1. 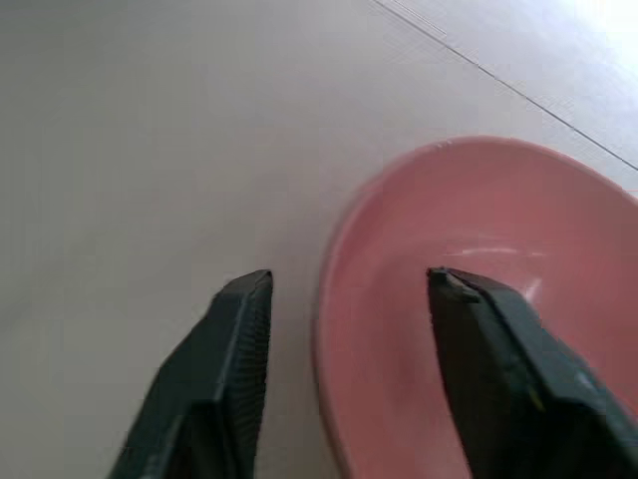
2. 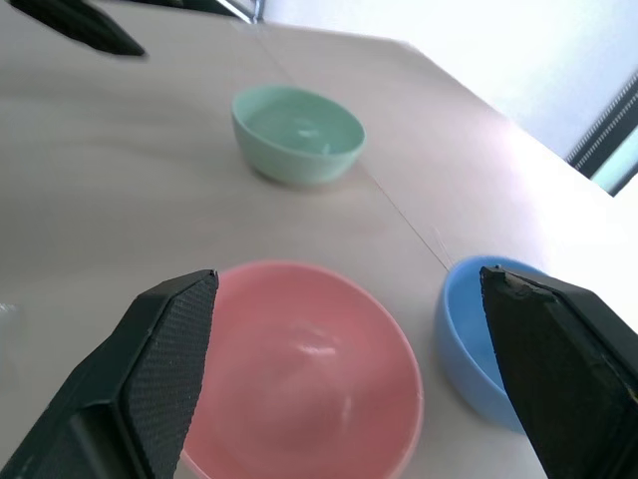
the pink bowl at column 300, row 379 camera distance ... 23 centimetres
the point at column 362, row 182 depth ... 41 centimetres
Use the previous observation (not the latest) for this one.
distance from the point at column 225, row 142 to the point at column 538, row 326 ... 13 centimetres
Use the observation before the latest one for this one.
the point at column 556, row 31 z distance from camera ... 27 centimetres
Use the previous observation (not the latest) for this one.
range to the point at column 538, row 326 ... 7 centimetres
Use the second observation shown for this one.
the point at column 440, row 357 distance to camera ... 25 centimetres
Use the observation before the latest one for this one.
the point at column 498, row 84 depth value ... 23 centimetres
